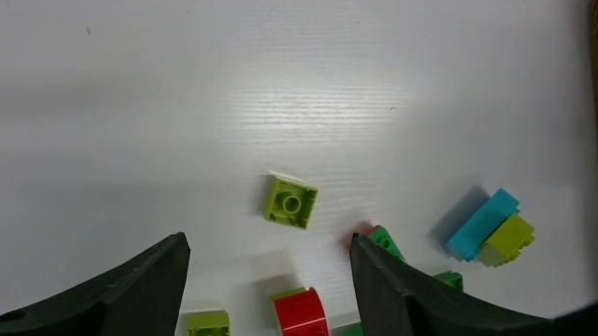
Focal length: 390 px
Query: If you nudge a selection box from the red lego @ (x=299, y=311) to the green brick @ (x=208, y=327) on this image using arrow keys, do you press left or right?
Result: left
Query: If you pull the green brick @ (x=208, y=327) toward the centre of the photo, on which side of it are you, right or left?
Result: right
